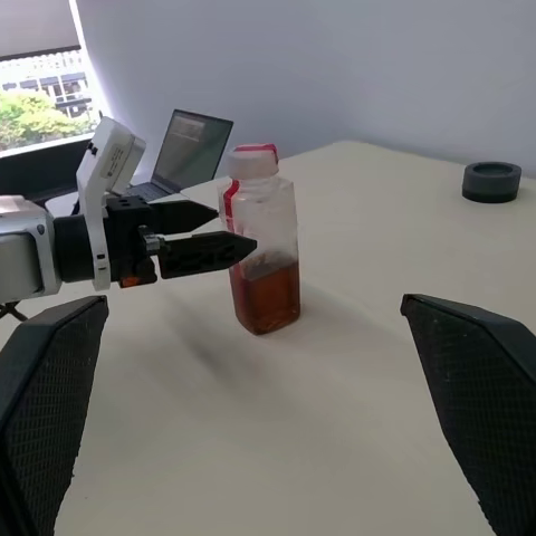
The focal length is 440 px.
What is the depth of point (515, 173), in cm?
54.0
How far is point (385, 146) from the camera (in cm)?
81.9
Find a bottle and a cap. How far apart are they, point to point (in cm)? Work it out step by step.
Bottle: at (257, 206), depth: about 34.3 cm
Cap: at (255, 161), depth: about 34.2 cm
Difference across the image: about 3.5 cm
Depth difference = 34.3 - 34.2 = 0.1 cm
Straight-line distance = sqrt(difference across the image^2 + depth difference^2) = sqrt(3.5^2 + 0.1^2) = 3.5 cm
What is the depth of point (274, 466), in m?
0.277
